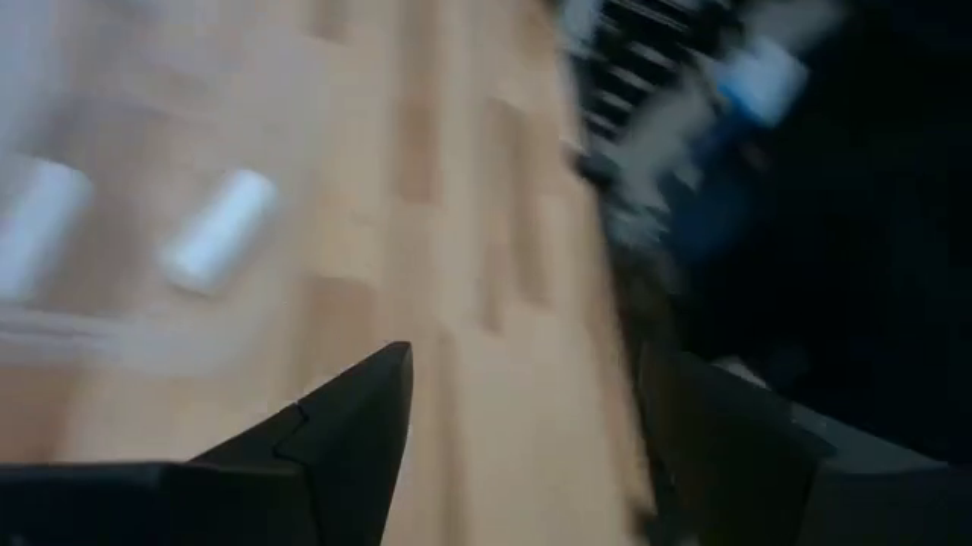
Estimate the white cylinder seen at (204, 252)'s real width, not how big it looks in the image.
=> 3.3 centimetres
